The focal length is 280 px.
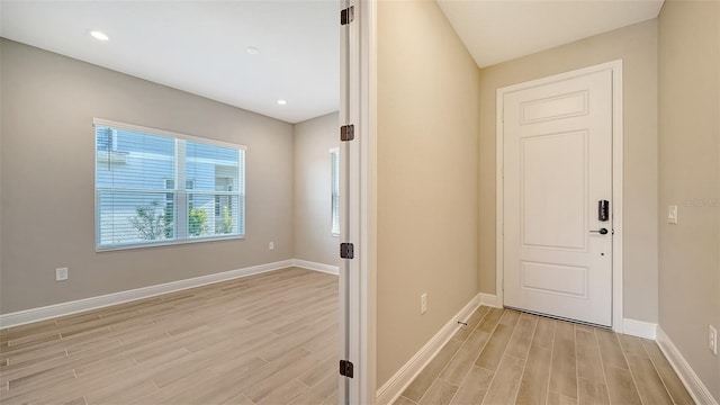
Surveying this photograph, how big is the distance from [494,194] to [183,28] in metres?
3.48

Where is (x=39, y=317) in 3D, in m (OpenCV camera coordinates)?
(-3.19, 1.15, 2.80)

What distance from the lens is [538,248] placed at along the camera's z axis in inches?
114

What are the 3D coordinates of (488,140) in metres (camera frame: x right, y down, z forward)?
(1.46, -0.71, 3.19)

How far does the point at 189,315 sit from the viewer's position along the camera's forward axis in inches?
117

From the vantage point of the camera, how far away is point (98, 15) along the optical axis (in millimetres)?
2352

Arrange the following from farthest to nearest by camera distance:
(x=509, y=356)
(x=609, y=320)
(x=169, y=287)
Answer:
(x=169, y=287)
(x=609, y=320)
(x=509, y=356)

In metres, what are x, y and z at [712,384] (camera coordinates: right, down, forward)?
(1.90, 0.98, 1.52)

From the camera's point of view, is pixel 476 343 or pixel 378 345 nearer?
pixel 378 345

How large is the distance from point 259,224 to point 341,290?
12.2ft

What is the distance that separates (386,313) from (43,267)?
11.7ft

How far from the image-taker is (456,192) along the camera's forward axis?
8.63 feet

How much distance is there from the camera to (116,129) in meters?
3.34

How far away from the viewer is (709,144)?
1593 mm

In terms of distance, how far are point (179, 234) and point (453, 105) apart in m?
3.85

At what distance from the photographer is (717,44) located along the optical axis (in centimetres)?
152

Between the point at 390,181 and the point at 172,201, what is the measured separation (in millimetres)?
3515

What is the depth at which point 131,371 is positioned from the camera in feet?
6.49

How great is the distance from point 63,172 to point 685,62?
215 inches

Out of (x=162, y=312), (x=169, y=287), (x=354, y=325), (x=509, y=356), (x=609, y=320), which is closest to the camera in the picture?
(x=354, y=325)

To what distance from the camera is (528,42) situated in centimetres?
276

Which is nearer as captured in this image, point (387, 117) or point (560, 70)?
point (387, 117)
